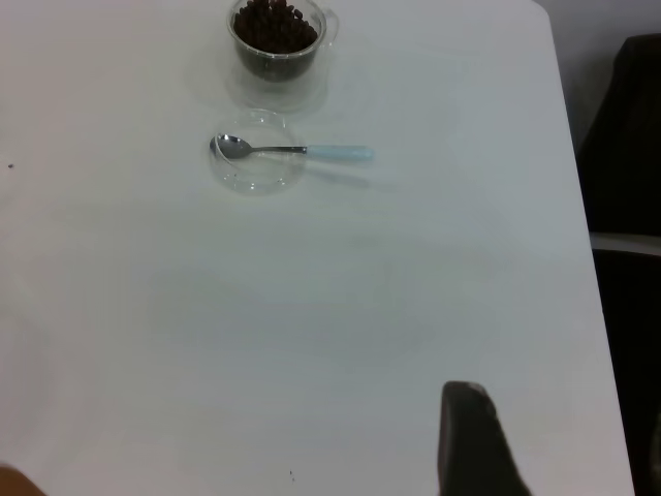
What's the depth to the spot at pixel column 350, row 464 in inches? Reply in plain English.
Answer:
The depth is 17.4 in.
How far back from the lens is the spoon at column 341, row 153 in inches? Reply in plain English.
Answer:
It's roughly 23.0 in from the lens.
What's the depth of the spot at pixel column 539, row 316 in this frame in inches? Reply in plain English.
Answer:
Approximately 20.5 in.
how far the spot at pixel column 539, row 316 from the spoon at column 341, row 153
(in inches) Reply in plain English.
Answer:
I get 8.9 in.
The spot at pixel column 147, row 420 or the spot at pixel column 201, row 188: which one is nearer the camera? Reply in plain English.
Answer:
The spot at pixel column 147, row 420, it seems.
